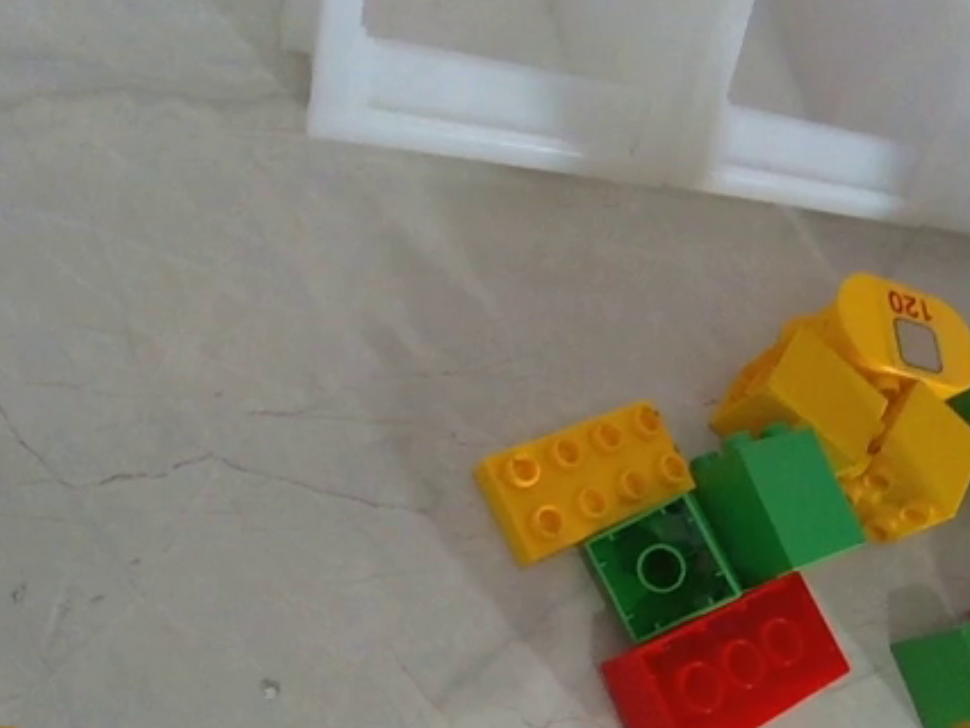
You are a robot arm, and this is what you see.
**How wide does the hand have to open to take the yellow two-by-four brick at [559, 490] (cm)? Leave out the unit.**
3.0

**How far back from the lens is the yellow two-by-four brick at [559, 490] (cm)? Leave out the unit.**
25.2

